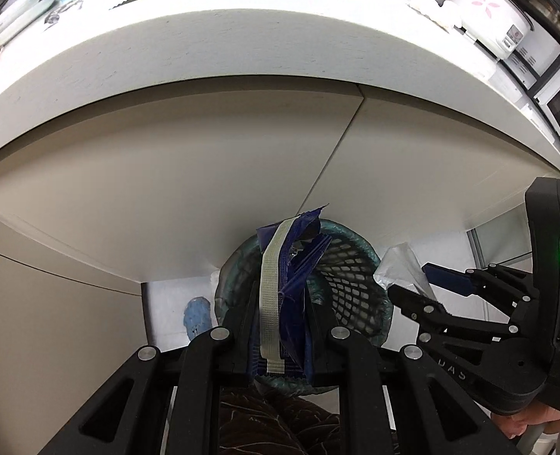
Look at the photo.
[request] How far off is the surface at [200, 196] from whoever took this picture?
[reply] 9.8 in
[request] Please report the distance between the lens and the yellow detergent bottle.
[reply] I can't see the yellow detergent bottle here.
